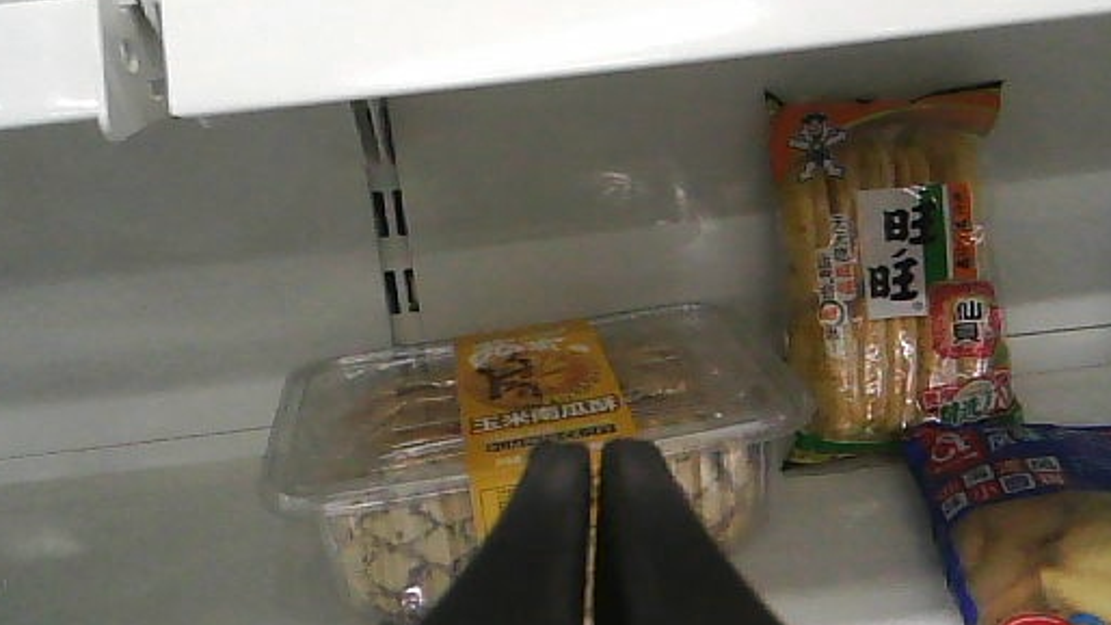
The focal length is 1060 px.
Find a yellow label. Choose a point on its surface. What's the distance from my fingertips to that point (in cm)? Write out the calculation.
Where the fingertips would meet: pixel (603, 517), depth ≈ 12.0 cm
Yellow label: pixel (537, 383), depth ≈ 49.7 cm
Forward = object depth - fingertip depth = 49.7 - 12.0 = 37.7 cm
Right of the fingertips ≈ -3.1 cm
Down from the fingertips ≈ 3.2 cm
Distance = √(forward² + right² + down²) = √(37.7² + (-3.1)² + 3.2²) = 38.0 cm
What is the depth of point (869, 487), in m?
0.564
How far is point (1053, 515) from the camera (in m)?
0.458
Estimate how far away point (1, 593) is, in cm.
55.0
